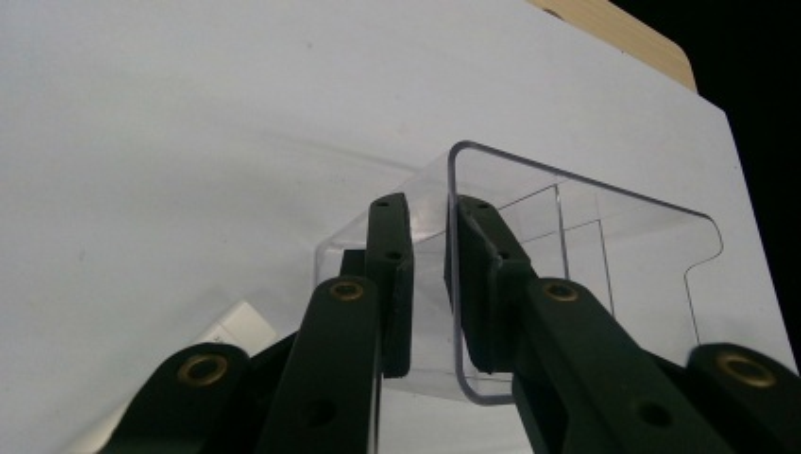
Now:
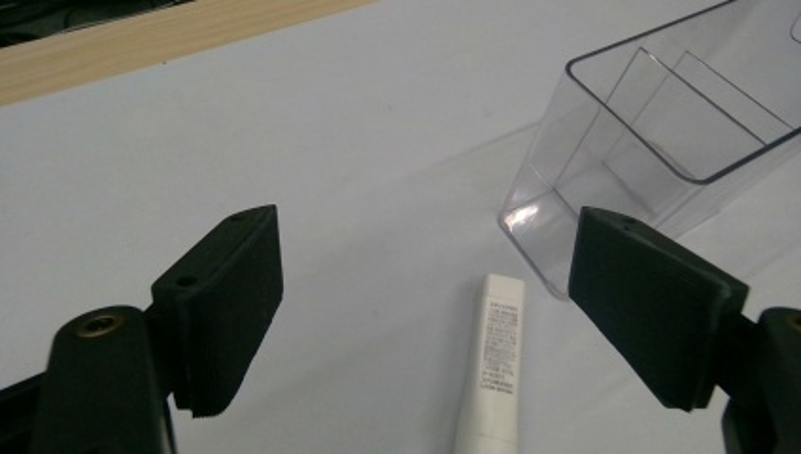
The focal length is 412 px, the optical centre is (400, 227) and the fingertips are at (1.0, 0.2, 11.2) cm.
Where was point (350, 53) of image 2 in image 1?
out of view
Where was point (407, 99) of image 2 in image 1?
[334, 50]
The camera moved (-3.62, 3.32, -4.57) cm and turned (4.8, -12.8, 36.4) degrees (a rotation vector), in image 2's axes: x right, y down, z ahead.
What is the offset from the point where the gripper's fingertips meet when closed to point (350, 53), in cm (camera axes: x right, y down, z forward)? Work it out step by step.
Match in image 1: out of view, so can't triangulate
Estimated depth ≈ 29.3 cm
Right of the camera = (x - centre x) * depth / focal length = (350 - 400) * 29.3 / 412 = -3.6 cm
Down from the camera = (y - centre y) * depth / focal length = (53 - 227) * 29.3 / 412 = -12.4 cm
Offset = (right, down, depth) - fingertips = (-3.6, -12.4, 29.3) - (1.0, 0.2, 11.2) = (-4.6, -12.6, 18.1) cm
Between the fingers? no
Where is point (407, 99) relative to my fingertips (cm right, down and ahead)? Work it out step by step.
Match in image 1: (334, 50)
Lens distortion: small
Without the rotation = (334, 50) rotated by (-4.8, 12.8, -36.4) degrees = (345, 134)
Parallax in x = 345 - 407 = -62 px
Pixels from centre = 345 - 400 = -55 px
Depth = (focal length * move right - pixels from centre * move ahead) / parallax = (412 * (-3.62) - (-55) * (-4.57)) / (-62) = (-1491.44 - 251.35) / (-62) = -1742.79 / (-62) = 28.1 cm
Right of the camera = (x - centre x) * depth / focal length = (407 - 400) * 28.1 / 412 = 0.5 cm
Down from the camera = (y - centre y) * depth / focal length = (99 - 227) * 28.1 / 412 = -8.7 cm
Offset = (right, down, depth) - fingertips = (0.5, -8.7, 28.1) - (1.0, 0.2, 11.2) = (-0.5, -8.9, 16.9) cm
Between the fingers? no
